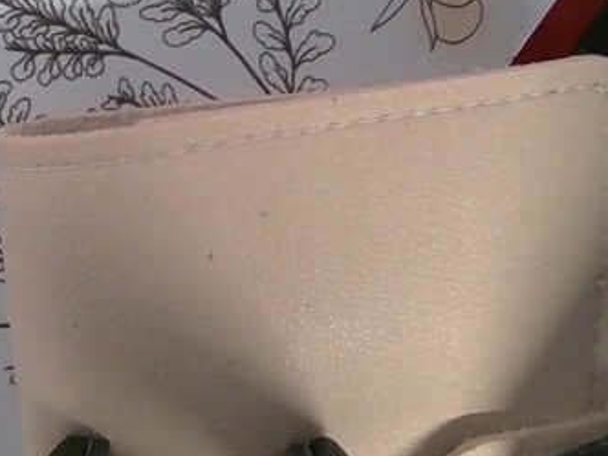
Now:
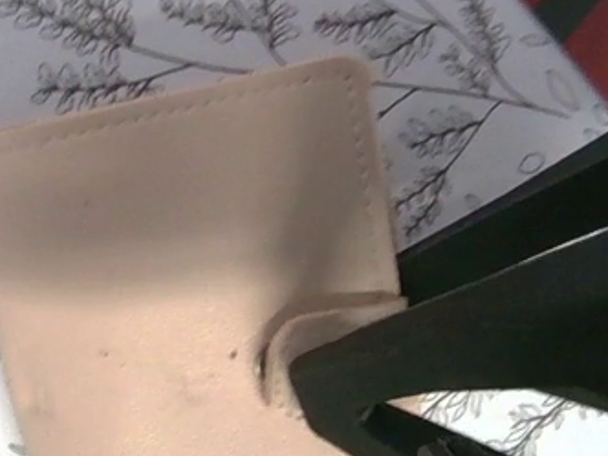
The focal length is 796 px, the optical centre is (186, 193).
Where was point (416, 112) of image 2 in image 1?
hidden
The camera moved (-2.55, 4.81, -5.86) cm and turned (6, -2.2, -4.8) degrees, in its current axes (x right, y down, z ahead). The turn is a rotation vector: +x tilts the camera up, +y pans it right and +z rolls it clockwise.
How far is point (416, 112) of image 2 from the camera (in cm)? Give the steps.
Match in image 1: hidden, so can't triangulate
Estimated depth ≈ 16.4 cm
